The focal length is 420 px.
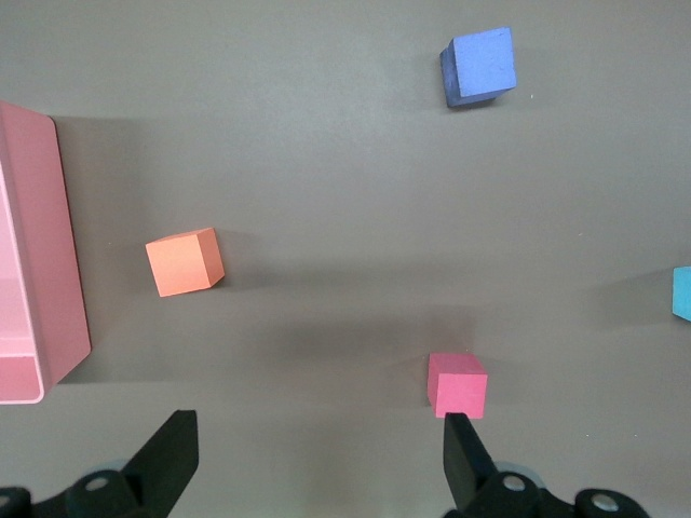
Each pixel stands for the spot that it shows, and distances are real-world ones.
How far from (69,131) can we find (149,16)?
0.16m

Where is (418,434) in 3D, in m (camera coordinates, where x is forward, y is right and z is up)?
(0.577, 0.096, -0.236)

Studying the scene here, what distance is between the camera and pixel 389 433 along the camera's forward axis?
576 mm

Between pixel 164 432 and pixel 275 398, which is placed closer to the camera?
pixel 164 432

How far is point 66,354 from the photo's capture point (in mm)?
486

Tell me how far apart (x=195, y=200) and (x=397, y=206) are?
9.66 inches

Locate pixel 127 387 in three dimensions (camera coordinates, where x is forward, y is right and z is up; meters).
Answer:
(0.559, -0.297, -0.167)

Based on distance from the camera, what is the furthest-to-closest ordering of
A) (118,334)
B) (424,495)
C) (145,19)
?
(424,495) > (118,334) > (145,19)

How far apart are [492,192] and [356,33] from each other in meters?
0.24

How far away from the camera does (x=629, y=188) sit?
507mm

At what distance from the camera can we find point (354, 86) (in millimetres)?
480

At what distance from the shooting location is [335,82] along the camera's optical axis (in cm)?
47.9

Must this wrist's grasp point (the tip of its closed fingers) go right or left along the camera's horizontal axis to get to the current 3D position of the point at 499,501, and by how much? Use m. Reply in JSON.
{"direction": "right", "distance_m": 0.046}

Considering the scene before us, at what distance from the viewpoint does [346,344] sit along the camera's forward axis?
54.8 centimetres

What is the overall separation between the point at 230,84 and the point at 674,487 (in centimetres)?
81.0

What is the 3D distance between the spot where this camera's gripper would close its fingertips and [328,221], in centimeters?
36.7

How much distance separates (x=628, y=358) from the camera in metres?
0.56

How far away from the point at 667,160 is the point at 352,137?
0.38 meters

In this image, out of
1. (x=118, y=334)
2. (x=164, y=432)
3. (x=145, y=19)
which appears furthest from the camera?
(x=118, y=334)

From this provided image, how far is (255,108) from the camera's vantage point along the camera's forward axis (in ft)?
1.59

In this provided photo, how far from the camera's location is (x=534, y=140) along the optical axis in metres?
0.49

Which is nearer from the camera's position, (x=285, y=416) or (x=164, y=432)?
(x=164, y=432)

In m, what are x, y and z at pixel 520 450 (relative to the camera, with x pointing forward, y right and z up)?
(0.584, 0.242, -0.263)

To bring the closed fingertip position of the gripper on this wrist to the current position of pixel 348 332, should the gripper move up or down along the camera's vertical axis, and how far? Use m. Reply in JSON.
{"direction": "down", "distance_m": 0.028}

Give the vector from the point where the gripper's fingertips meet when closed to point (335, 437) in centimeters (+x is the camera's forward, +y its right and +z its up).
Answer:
(41.3, -0.9, -17.9)

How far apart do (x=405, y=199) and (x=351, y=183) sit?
2.67 inches

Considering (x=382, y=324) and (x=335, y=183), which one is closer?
(x=335, y=183)
